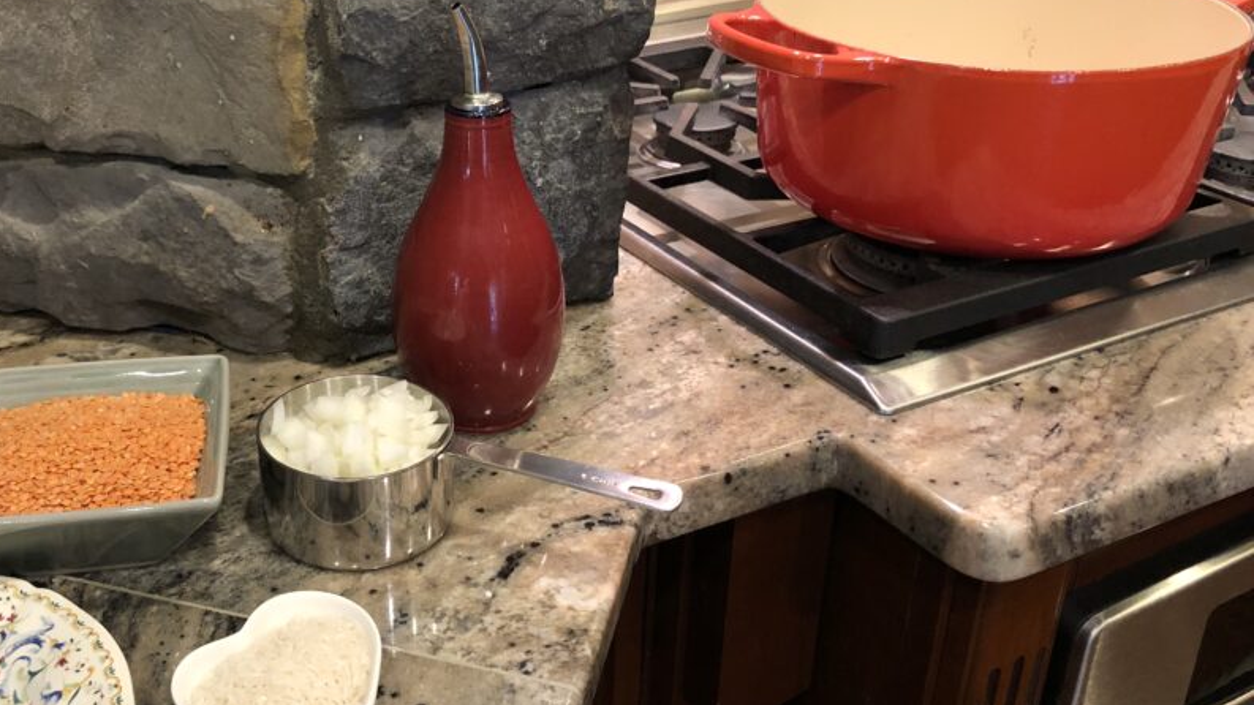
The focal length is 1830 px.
Question: Q: distance between the stainless steel measuring cup at (405, 489) and the green square bowl at (70, 527)? No need to be exact.
Answer: Approximately 140 mm.

Question: Give an estimate of the distance between the red ceramic oil cruet at (479, 267) and point (206, 258). No need to be exact.
Answer: It's about 165 mm.

Question: How far is the stainless steel measuring cup from me, looking through this camera? No need to be exact.
Answer: 776 mm.

Question: What depth does the camera see the green square bowl at (70, 527) at? No need to be exact.
Answer: Estimated at 762 mm.

Question: Say the depth of the red ceramic oil cruet. No need to be exact.
Answer: Maybe 833 mm.

